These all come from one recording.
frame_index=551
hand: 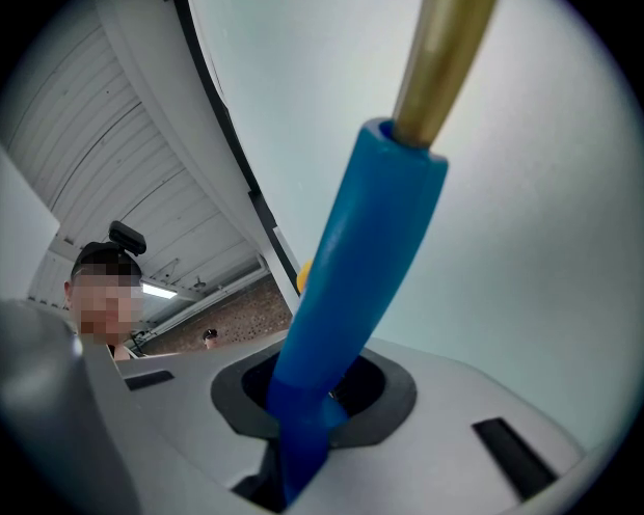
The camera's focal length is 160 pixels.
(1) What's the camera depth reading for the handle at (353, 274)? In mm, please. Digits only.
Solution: 45
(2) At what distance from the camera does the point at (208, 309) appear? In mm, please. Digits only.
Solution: 2468
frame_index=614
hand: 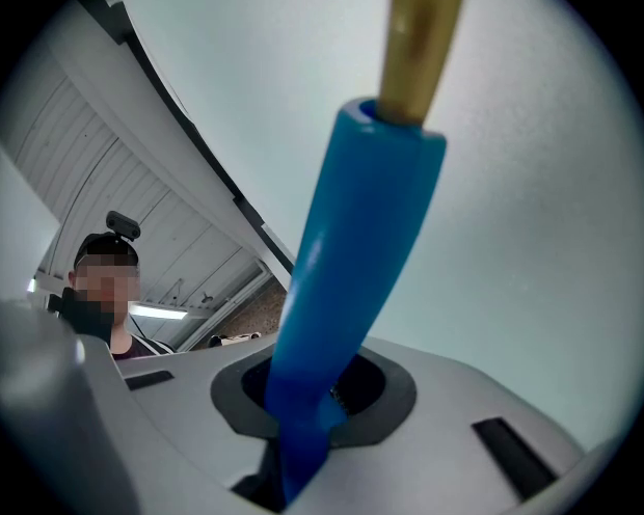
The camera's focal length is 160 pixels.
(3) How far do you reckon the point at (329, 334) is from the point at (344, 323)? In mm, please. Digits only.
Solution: 7
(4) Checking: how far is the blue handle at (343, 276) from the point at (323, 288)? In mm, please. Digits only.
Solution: 7
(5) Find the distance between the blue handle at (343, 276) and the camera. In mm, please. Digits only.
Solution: 43
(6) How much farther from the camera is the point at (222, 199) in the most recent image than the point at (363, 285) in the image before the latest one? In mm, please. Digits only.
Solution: 1210
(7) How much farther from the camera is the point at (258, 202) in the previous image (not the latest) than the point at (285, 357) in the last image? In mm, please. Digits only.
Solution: 1194
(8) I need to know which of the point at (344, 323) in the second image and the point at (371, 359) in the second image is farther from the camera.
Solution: point at (371, 359) in the second image
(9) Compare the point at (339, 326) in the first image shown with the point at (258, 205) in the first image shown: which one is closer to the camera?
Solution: point at (339, 326) in the first image shown
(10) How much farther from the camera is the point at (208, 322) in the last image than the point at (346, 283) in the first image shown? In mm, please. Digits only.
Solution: 2431
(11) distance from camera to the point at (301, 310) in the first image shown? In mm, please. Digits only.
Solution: 54
